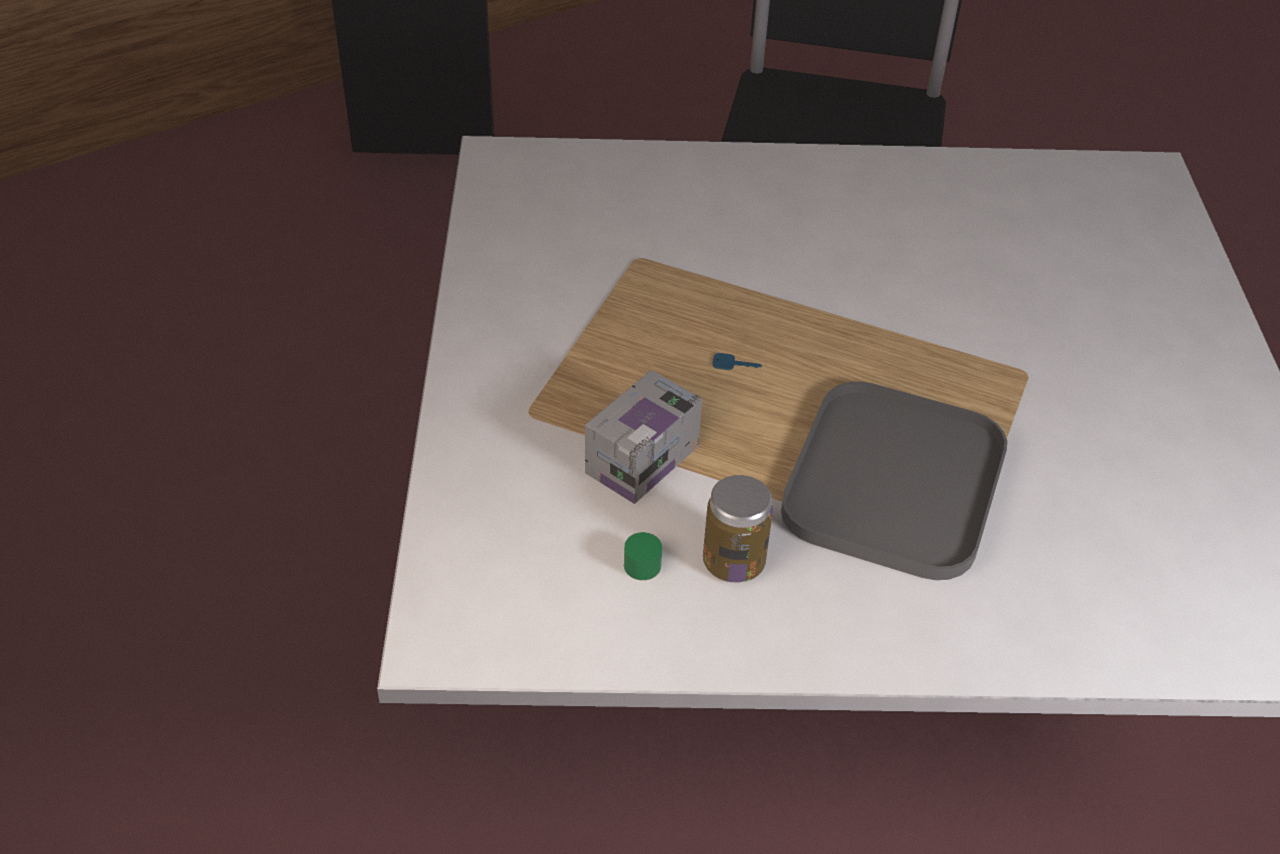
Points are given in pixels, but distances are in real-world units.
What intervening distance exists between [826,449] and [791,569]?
18.0 cm

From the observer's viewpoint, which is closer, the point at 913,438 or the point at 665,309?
the point at 913,438

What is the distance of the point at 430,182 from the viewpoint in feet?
11.667

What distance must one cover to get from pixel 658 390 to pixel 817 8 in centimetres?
164.1

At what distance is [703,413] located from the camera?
66.34 inches

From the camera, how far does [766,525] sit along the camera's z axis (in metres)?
1.458

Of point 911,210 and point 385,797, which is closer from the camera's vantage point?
point 911,210

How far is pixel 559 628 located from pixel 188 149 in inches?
101.24

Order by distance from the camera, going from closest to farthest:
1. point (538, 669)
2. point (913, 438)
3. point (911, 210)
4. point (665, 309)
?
point (538, 669) → point (913, 438) → point (665, 309) → point (911, 210)

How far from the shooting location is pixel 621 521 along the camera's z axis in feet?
5.142

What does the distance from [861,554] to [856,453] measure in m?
0.154

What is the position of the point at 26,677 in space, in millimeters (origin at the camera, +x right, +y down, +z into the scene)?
(-1070, 437, 2508)

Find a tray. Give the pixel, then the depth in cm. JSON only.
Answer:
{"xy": [895, 480], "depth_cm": 161.4}

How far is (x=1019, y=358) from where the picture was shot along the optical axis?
1771 millimetres

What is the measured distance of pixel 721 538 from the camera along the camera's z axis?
4.798 ft

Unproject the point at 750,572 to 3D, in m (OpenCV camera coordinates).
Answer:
(0.115, 0.152, 1.497)

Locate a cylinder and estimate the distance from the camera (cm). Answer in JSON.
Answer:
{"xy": [642, 556], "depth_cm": 149.3}

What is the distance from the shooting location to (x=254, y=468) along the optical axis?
2.869 metres

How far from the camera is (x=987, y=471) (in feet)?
5.340
